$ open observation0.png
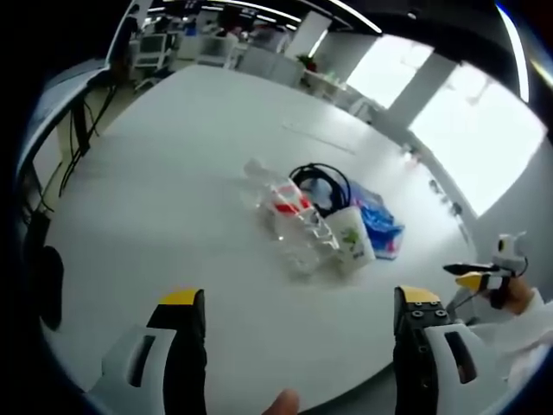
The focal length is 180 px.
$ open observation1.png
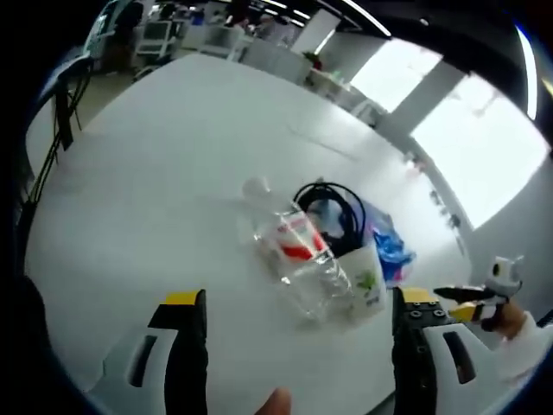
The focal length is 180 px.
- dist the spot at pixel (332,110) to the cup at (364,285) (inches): 33.3
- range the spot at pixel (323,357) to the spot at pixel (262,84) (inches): 30.7
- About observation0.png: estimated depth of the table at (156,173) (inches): 8.4
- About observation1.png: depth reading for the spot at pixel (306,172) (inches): 13.8
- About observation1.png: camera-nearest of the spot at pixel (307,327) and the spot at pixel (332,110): spot at pixel (307,327)
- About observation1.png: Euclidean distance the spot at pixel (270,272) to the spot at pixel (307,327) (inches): 3.1
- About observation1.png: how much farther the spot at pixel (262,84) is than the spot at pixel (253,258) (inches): 14.3
